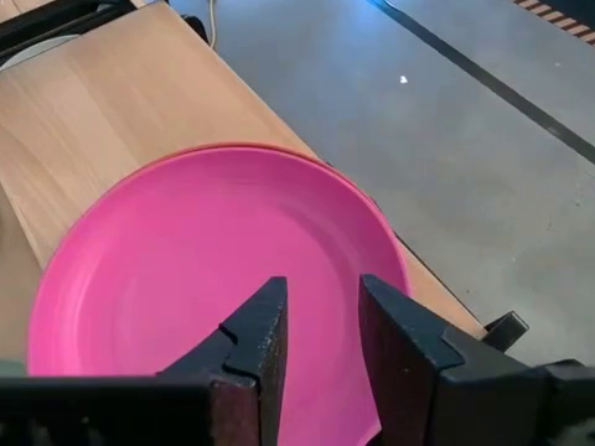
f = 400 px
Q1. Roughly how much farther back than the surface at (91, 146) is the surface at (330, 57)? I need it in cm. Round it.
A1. 151cm

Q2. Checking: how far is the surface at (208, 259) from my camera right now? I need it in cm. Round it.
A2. 24cm

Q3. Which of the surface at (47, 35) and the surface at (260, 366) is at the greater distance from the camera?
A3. the surface at (47, 35)

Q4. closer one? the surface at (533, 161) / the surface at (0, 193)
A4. the surface at (0, 193)

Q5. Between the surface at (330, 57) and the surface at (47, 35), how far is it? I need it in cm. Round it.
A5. 143cm

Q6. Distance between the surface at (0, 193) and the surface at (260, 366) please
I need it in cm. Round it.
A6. 52cm

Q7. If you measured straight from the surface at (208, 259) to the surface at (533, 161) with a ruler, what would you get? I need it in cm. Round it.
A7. 161cm

